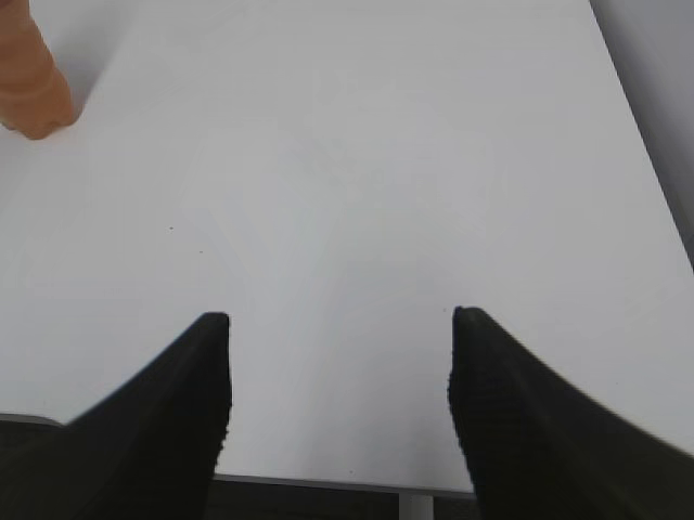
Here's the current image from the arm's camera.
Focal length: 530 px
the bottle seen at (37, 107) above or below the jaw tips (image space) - above
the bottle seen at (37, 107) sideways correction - left 0.24 m
